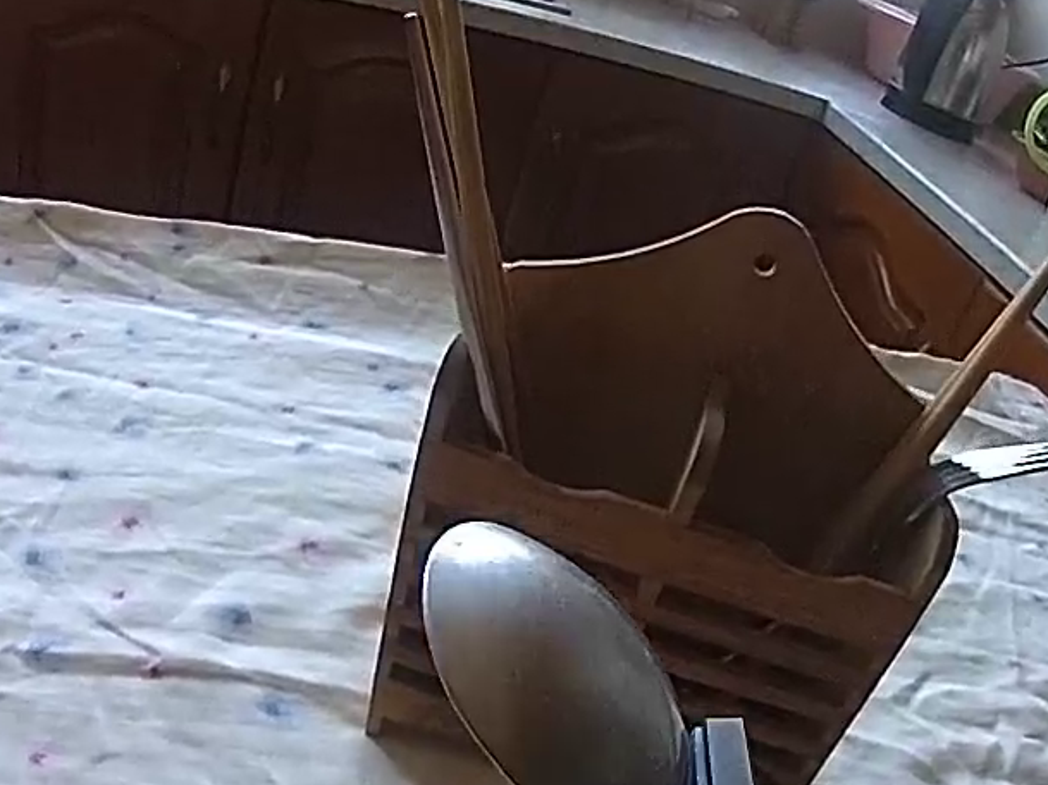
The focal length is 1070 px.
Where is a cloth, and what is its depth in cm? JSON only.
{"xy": [14, 629], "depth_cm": 30.2}
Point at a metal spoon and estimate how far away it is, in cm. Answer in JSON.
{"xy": [541, 660], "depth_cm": 9.7}
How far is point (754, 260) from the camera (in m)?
0.310
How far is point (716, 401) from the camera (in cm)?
31.6
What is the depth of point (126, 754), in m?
0.285
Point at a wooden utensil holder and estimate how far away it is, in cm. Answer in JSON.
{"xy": [770, 644], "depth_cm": 29.9}
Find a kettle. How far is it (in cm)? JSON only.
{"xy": [952, 62], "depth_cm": 137.7}
